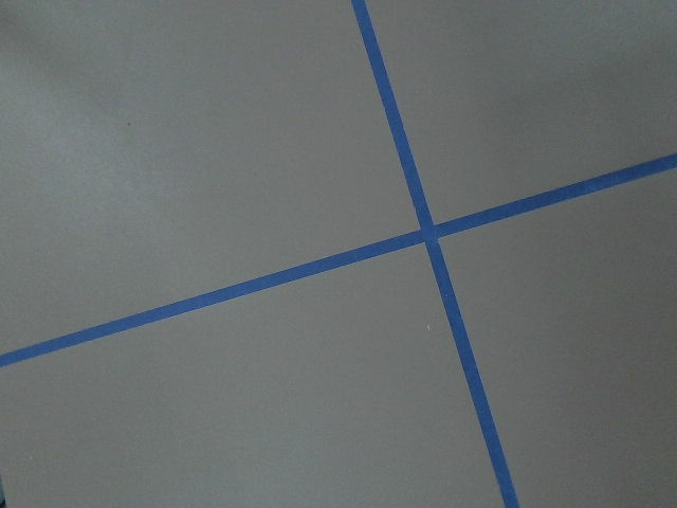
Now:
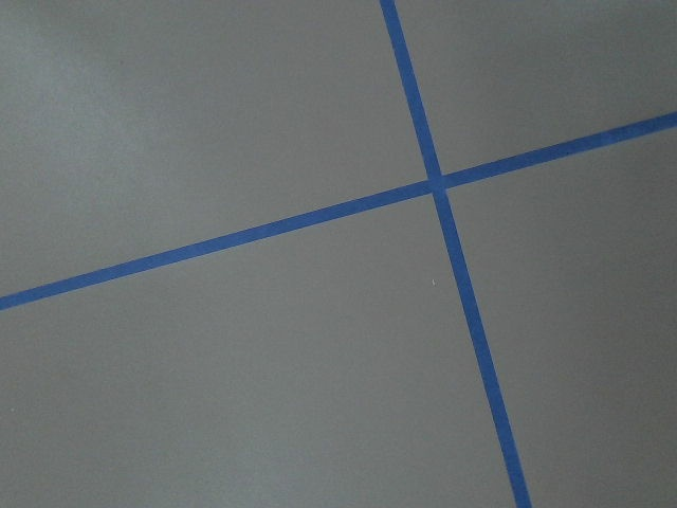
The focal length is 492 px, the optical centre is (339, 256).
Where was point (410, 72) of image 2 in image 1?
[401, 128]
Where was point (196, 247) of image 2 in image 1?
[202, 298]
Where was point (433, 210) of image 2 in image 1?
[426, 258]
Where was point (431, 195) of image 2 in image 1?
[423, 244]
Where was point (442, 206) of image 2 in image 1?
[435, 255]
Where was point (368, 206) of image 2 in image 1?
[364, 256]
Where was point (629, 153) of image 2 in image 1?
[613, 200]
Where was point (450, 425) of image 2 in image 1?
[449, 466]
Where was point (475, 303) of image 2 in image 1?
[469, 347]
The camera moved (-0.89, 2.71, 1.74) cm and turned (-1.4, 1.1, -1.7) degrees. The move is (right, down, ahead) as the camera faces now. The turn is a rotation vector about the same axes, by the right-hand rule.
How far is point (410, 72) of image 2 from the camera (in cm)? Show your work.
Same point in image 1: (401, 128)
Lens distortion: small
Without the rotation = (401, 128) rotated by (1.4, -1.1, 1.7) degrees = (396, 117)
Parallax in y = 117 − 72 = 45 px
Pixels from centre = 117 − 256 = -139 px
Depth = (focal length × move down − pixels from centre × move ahead) / parallax = (492 × 2.71 − (-139) × 1.74) / 45 = (1333.32 − (-241.86)) / 45 = 1575.18 / 45 = 35.0 cm
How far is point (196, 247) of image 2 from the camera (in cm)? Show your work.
Same point in image 1: (202, 298)
Lens distortion: small
Without the rotation = (202, 298) rotated by (1.4, -1.1, 1.7) degrees = (191, 282)
Parallax in y = 282 − 247 = 35 px
Pixels from centre = 282 − 256 = 26 px
Depth = (focal length × move down − pixels from centre × move ahead) / parallax = (492 × 2.71 − 26 × 1.74) / 35 = (1333.32 − 45.24) / 35 = 1288.08 / 35 = 36.8 cm
